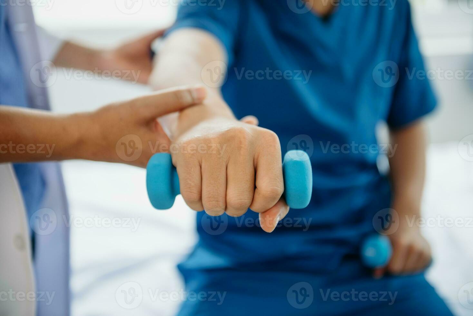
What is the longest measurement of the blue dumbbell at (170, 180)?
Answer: That's around 15.0cm.
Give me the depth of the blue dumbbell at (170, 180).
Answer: That's 46.4cm.
